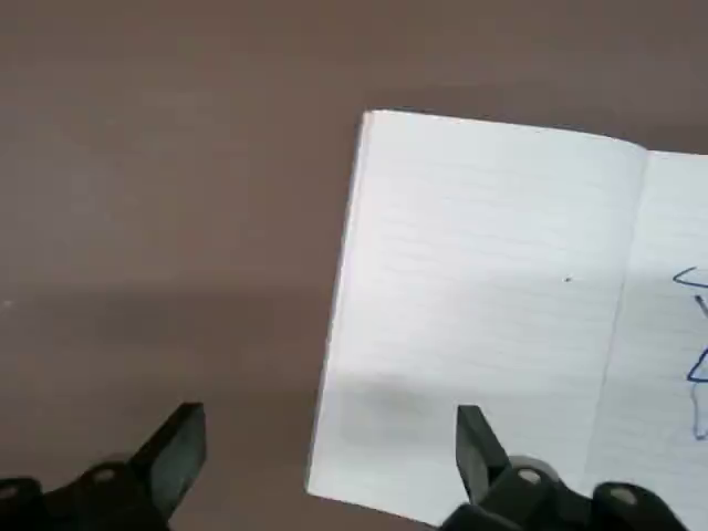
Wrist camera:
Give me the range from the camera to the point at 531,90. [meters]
0.219
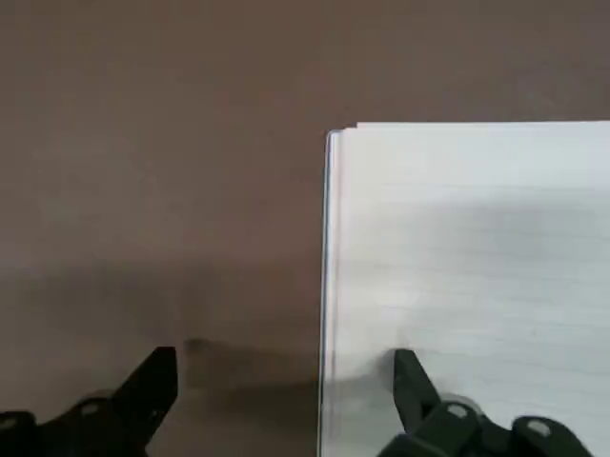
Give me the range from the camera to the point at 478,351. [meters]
0.140
